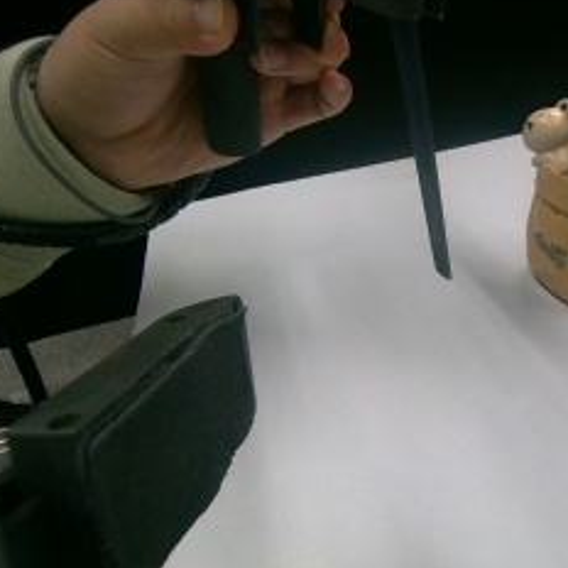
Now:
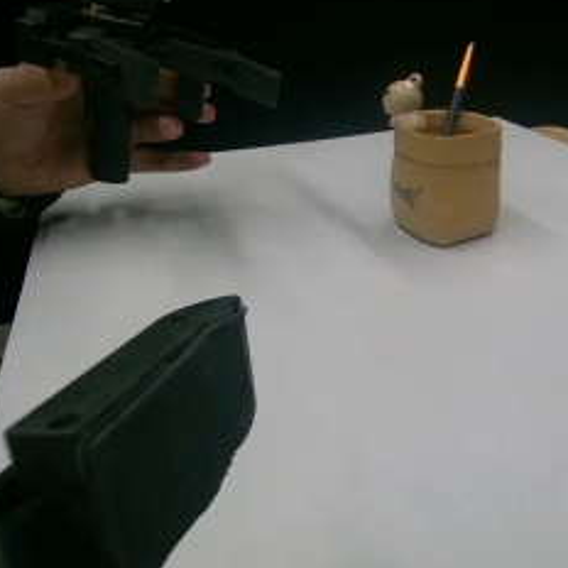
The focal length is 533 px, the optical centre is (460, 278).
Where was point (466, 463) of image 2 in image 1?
out of view
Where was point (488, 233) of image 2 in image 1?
out of view
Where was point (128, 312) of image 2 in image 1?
hidden
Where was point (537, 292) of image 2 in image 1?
out of view
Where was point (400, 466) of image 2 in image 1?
out of view
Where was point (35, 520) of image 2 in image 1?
on the gripper
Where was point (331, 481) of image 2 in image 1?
out of view
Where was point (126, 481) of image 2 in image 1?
on the gripper
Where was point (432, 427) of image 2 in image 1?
out of view
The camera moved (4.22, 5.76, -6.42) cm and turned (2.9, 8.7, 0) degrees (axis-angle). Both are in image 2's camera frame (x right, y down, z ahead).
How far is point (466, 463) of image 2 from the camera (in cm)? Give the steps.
Same point in image 1: out of view, so can't triangulate
Estimated depth ≈ 20.4 cm
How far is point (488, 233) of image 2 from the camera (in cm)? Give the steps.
Same point in image 1: out of view, so can't triangulate
Estimated depth ≈ 38.9 cm
